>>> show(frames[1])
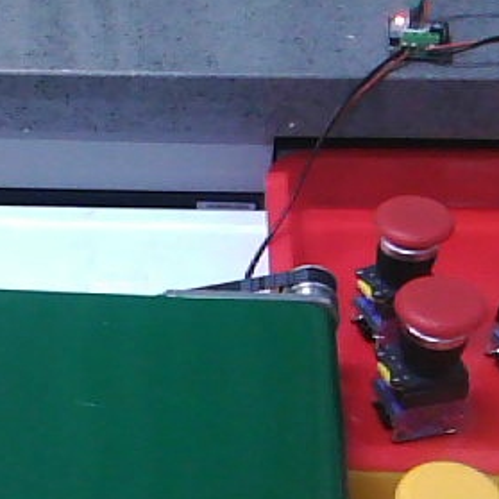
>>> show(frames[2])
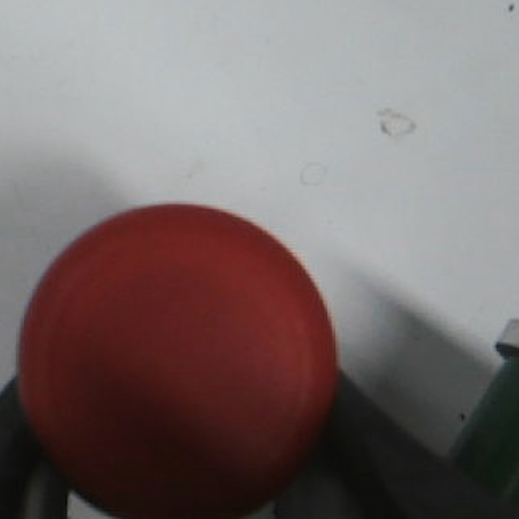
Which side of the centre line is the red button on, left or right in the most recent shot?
left

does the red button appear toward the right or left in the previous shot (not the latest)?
right

